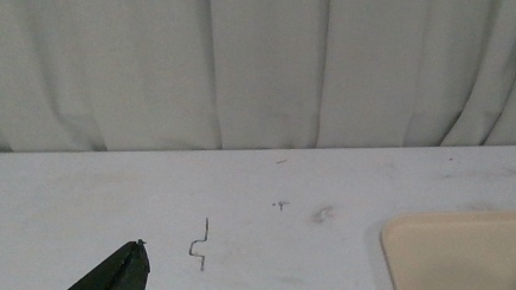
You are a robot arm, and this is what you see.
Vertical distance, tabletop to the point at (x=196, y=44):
15.3 cm.
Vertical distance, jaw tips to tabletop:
24.8 cm.
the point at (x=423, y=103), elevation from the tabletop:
7.3 cm.
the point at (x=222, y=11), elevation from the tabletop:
19.1 cm.
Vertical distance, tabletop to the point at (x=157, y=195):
0.0 cm.
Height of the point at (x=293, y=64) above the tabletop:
12.9 cm.
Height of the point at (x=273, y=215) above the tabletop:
0.0 cm.
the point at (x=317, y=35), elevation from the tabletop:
16.4 cm.
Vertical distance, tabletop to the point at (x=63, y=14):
18.6 cm.
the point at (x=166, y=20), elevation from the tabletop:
18.0 cm.
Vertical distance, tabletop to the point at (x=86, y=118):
5.6 cm.
